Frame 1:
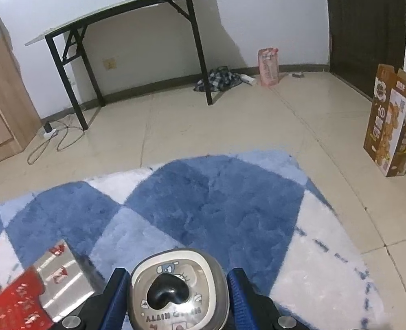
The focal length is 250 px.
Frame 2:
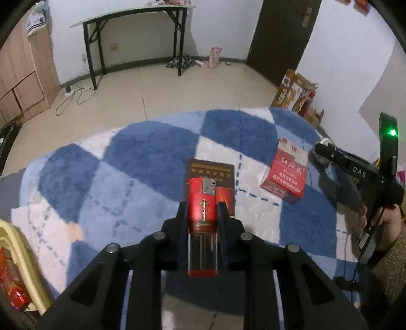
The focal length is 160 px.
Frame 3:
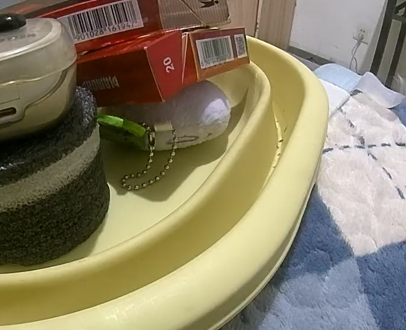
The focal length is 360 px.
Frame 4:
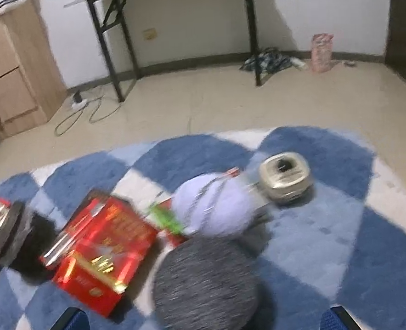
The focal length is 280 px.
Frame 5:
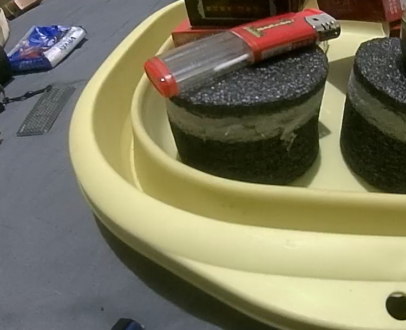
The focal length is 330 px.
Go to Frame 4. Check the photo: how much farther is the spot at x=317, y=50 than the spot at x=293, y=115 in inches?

It's 11.5 in farther away.

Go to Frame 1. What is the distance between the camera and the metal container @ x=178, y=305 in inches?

It's 3.5 in away.

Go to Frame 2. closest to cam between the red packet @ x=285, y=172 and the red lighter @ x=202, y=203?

Closer: the red lighter

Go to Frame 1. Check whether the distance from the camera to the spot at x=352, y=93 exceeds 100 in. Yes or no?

no

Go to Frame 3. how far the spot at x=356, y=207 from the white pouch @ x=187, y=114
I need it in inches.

That's roughly 3.5 in.

